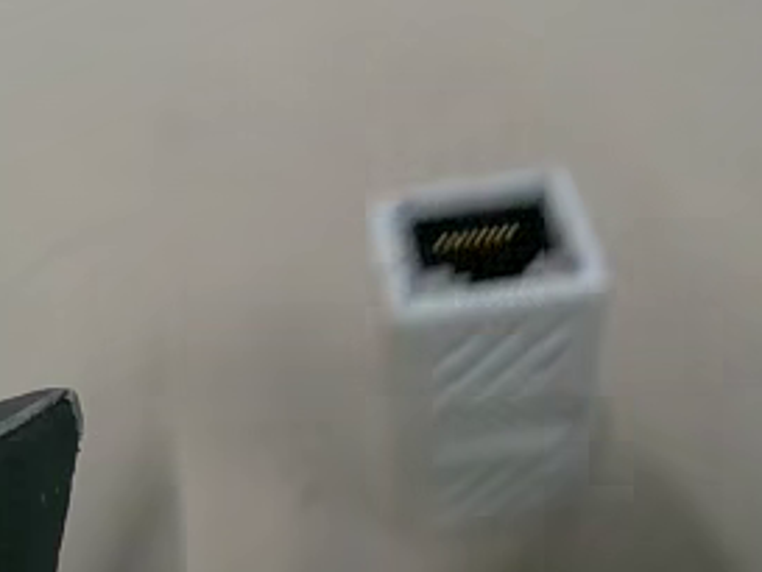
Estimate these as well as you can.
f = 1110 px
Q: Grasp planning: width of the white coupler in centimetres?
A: 1.9
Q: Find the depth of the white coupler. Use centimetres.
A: 10.1
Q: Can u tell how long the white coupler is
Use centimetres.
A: 3.4
